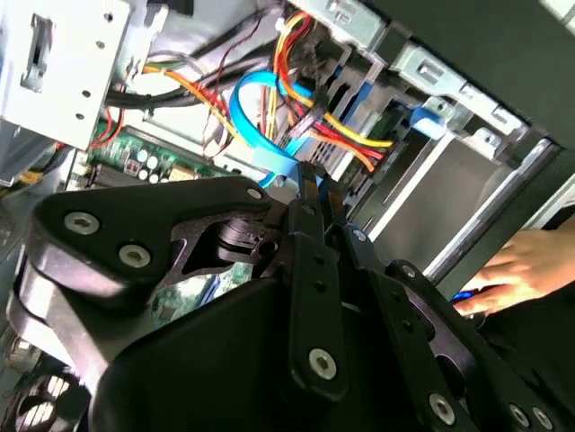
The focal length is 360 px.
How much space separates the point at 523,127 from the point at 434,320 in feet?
0.410

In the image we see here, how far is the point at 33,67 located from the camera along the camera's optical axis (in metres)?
0.132

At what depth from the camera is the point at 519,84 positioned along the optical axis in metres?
0.156

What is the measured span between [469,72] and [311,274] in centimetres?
12.1

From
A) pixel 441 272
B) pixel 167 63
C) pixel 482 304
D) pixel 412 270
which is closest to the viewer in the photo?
pixel 412 270

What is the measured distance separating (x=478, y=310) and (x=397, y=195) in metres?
0.303

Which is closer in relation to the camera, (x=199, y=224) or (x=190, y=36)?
(x=199, y=224)

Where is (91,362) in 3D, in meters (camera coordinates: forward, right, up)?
(0.064, -0.035, -0.027)

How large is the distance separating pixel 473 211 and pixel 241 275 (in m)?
0.256

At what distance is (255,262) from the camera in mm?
116

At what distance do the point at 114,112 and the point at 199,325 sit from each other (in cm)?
25.8

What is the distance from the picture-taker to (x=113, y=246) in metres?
0.070

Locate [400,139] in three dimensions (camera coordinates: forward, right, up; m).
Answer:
(0.175, 0.056, 0.037)

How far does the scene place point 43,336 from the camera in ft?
0.256

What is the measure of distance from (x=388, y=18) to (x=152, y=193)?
0.362ft

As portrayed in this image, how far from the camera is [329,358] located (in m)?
0.067

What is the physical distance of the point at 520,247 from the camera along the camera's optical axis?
423 mm

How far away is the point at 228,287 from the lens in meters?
0.397

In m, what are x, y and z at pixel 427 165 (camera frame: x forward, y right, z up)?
(0.192, 0.076, 0.027)

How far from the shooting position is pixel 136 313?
0.234 ft

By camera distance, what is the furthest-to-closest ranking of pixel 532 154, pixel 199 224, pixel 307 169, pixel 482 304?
pixel 482 304
pixel 532 154
pixel 307 169
pixel 199 224

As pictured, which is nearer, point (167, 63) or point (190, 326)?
point (190, 326)

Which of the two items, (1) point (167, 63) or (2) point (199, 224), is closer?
(2) point (199, 224)
